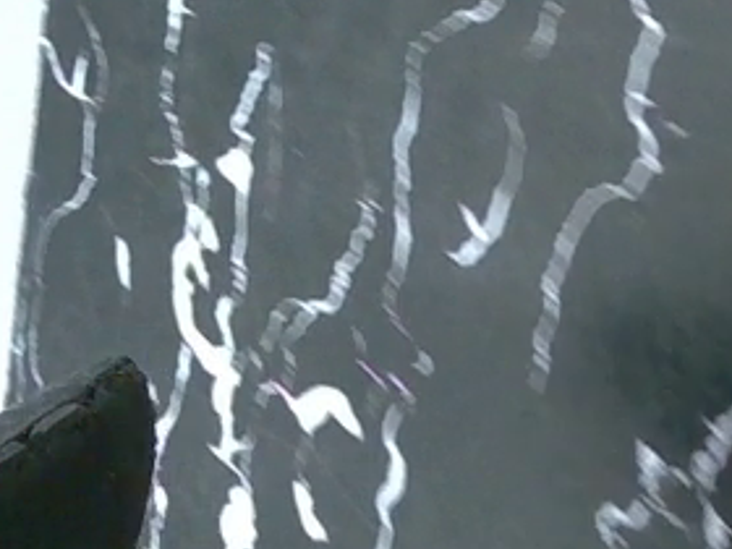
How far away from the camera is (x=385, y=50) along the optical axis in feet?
0.655

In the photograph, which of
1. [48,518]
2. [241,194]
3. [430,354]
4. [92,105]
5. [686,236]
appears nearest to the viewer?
[48,518]

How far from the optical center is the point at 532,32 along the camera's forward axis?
0.591ft

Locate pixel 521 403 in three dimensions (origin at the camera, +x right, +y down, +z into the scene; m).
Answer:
(0.026, 0.021, 0.186)

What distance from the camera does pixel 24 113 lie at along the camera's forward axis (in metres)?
0.268

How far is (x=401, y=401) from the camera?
202 mm

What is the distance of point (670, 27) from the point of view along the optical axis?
0.165 m

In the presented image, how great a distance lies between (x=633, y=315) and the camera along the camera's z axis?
17.1 cm

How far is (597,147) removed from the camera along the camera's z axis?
0.570 feet

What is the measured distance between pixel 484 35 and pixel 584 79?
2.0 cm

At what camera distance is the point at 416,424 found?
200mm

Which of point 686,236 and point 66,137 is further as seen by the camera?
point 66,137

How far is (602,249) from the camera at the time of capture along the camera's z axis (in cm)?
17.4

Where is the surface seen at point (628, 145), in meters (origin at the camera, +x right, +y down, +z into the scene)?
(0.041, -0.020, 0.170)

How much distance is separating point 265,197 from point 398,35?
1.70 inches

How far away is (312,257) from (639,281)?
0.221 feet

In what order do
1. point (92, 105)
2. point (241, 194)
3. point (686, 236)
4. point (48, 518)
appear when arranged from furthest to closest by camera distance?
point (92, 105), point (241, 194), point (686, 236), point (48, 518)

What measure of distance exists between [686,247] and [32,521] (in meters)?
0.098

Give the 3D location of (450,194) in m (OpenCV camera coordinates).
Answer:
(0.015, -0.014, 0.193)

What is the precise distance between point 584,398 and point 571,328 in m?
0.011

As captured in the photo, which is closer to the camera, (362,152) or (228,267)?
(362,152)

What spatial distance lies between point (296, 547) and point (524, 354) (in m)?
0.066

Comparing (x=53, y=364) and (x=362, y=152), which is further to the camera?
(x=53, y=364)
